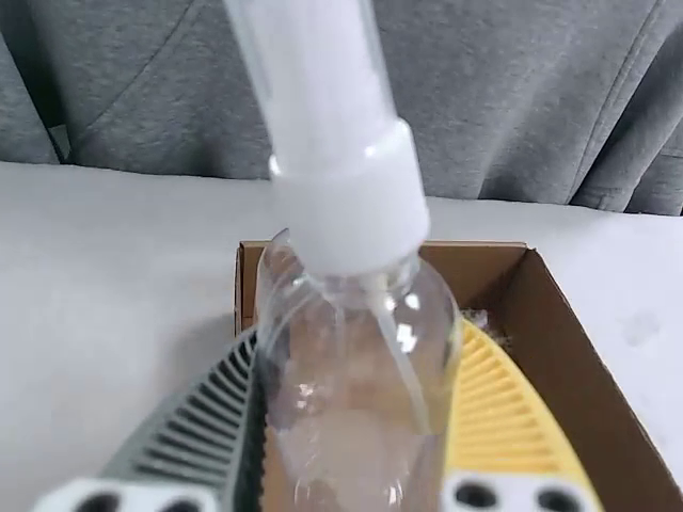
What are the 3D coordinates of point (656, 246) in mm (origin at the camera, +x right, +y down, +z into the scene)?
(256, -9, 395)

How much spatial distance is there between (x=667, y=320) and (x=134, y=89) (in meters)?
0.391

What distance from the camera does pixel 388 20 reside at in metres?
0.292

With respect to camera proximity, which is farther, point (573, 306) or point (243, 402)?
point (573, 306)

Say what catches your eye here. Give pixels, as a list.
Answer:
- clear bottle [352, 405]

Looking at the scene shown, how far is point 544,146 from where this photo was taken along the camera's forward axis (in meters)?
0.358

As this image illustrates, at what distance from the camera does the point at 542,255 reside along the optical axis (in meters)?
0.364

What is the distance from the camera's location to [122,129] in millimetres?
339

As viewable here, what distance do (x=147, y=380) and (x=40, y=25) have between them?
0.231 metres

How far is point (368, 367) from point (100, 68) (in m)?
0.306

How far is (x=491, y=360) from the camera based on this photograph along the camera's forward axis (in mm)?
107

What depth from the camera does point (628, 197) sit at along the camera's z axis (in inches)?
15.77

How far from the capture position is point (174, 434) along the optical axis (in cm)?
8.5

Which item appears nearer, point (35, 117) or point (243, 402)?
point (243, 402)

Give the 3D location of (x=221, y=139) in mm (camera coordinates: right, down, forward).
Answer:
(-88, -86, 349)

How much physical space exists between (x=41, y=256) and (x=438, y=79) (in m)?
0.277

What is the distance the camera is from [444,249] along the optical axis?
10.67 inches
